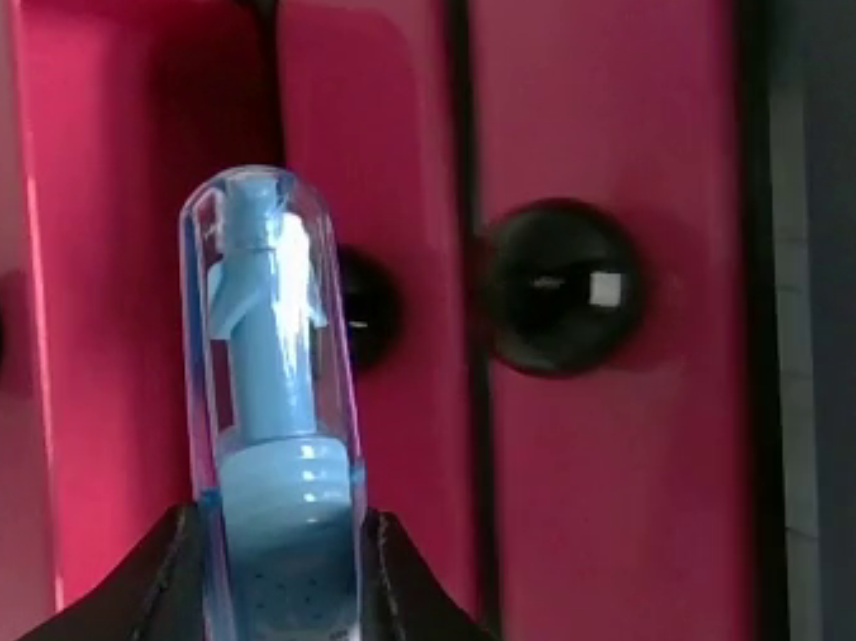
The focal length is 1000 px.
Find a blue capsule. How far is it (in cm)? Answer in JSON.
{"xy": [272, 464], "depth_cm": 14.3}
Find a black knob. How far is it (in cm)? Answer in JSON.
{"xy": [560, 287], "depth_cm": 15.8}
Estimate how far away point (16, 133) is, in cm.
19.9
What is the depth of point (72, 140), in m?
0.25
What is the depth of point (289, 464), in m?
0.14
